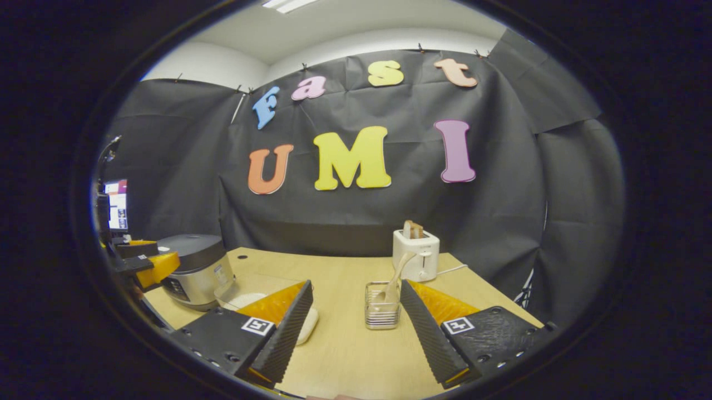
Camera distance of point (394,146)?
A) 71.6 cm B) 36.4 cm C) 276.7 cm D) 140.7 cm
A) 71.6 cm
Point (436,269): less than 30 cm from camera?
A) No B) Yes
A) No
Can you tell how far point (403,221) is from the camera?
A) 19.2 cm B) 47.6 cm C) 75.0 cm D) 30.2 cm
C) 75.0 cm
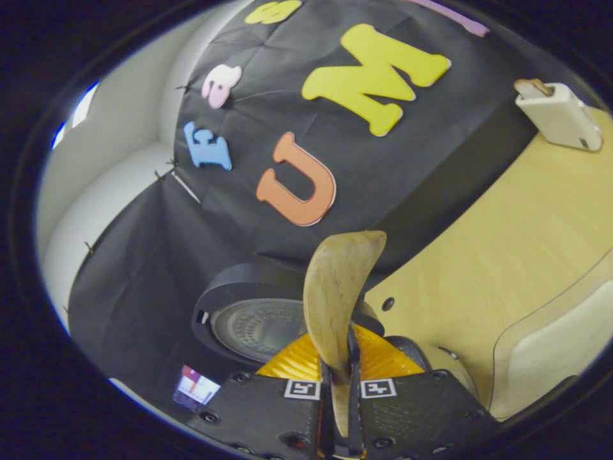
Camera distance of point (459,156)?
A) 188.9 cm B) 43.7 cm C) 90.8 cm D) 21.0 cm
B) 43.7 cm
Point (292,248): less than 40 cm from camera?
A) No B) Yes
A) No
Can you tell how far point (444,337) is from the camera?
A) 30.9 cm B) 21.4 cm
A) 30.9 cm
